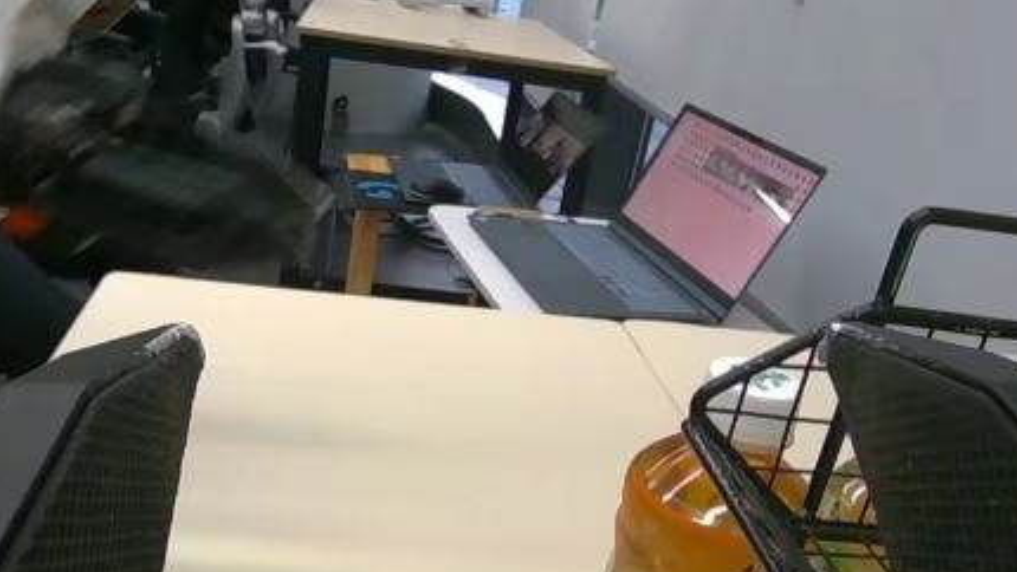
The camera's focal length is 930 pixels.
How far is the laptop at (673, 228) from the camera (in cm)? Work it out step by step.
Actual size ≈ 36.4 cm
Edges: (534, 300), (806, 161)
Size in pixels = √((806 - 534)² + (300 - 161)²) = 305 px
Distance from the camera = focal length · actual size / size in pixels = 930 · 36.4 / 305 = 111.0 cm
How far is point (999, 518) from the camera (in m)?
0.073
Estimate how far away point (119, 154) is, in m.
0.294
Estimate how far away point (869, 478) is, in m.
0.098
